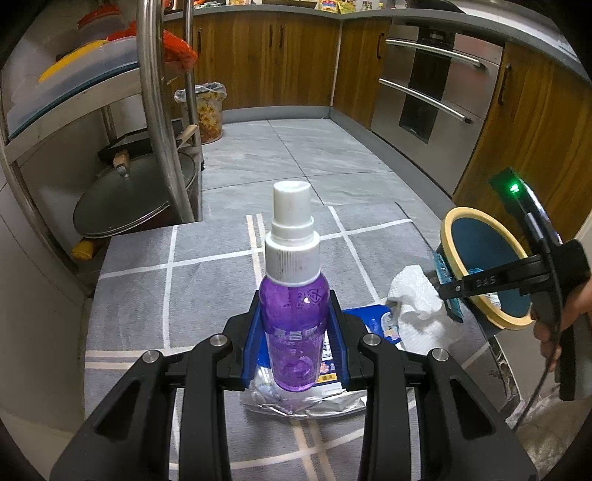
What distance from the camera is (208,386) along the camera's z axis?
51 mm

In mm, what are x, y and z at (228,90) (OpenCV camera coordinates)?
(-387, -912, 1102)

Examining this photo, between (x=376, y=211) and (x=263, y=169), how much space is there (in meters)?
0.629

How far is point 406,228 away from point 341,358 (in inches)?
13.03

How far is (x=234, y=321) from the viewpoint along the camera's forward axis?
0.089 metres

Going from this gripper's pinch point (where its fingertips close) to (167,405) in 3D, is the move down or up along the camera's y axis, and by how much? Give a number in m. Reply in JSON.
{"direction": "down", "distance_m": 0.017}

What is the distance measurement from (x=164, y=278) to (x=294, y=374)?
0.727 ft

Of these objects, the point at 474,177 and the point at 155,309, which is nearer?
the point at 155,309

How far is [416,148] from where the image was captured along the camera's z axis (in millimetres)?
787

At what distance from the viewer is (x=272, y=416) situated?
165mm

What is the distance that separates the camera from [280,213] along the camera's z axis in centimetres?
8.1

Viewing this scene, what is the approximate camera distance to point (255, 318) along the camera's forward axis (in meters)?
0.091

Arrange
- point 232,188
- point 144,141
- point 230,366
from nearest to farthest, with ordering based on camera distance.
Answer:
point 230,366 < point 144,141 < point 232,188

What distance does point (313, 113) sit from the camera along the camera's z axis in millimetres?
1379

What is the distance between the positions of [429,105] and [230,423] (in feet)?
3.356

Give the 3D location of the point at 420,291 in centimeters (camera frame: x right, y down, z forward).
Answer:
(15.3, 5.8, 23.9)

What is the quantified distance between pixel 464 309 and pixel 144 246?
469 mm

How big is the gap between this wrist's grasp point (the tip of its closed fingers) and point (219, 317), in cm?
13.8

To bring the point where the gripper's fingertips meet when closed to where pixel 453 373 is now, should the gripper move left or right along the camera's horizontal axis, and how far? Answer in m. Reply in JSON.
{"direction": "right", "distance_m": 0.051}

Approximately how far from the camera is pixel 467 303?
0.245m

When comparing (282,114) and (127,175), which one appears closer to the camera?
(127,175)

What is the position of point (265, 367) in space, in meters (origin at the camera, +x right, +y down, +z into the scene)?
(-0.025, 0.114, 0.185)

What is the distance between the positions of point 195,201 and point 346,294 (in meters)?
0.447

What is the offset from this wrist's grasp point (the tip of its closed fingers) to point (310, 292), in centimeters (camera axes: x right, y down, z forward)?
(0.7, -1.5, -3.9)

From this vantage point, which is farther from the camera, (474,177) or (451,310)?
(474,177)

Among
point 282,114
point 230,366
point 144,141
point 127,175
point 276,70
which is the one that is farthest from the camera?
point 282,114

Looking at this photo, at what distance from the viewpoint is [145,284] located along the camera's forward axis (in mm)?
246
